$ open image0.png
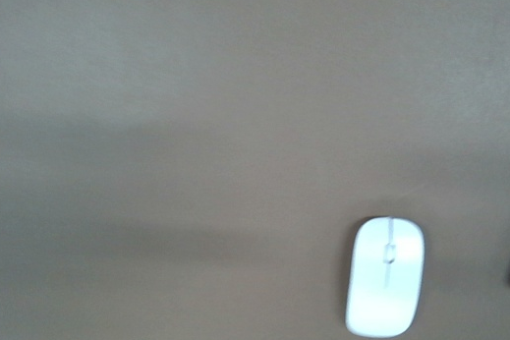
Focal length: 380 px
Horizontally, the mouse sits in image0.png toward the right.
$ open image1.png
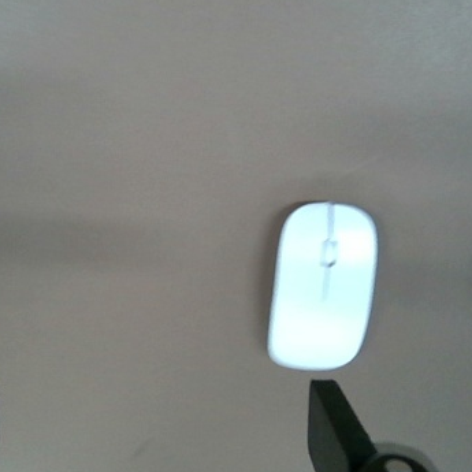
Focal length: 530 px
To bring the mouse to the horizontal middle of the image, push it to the left.
